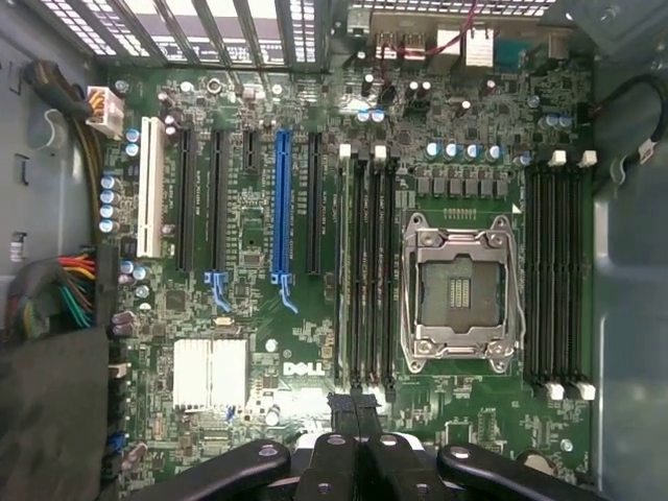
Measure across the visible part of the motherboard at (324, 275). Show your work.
Actual size ≈ 30.3 cm
Edges: (120, 279), (589, 270)
Size in the image = sqrt((589 - 120)^2 + (279 - 270)^2) = 469 px
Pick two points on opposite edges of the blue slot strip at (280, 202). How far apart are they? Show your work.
Actual size ≈ 10.8 cm
Edges: (278, 132), (284, 305)
Size in the image = sqrt((284 - 278)^2 + (305 - 132)^2) = 173 px
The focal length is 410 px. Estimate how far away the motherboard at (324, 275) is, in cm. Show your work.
Distance = focal length * actual size / size in the image = 410 * 30.3 / 469 = 26.5 cm
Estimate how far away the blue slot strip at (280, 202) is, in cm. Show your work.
Distance = focal length * actual size / size in the image = 410 * 10.8 / 173 = 25.6 cm
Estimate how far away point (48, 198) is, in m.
0.223
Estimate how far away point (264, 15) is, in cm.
21.1
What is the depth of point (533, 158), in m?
0.272
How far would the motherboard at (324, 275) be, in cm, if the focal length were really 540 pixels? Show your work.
Distance = focal length * actual size / size in the image = 540 * 30.3 / 469 = 34.9 cm
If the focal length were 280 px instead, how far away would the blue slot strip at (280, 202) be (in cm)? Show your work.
Distance = focal length * actual size / size in the image = 280 * 10.8 / 173 = 17.5 cm
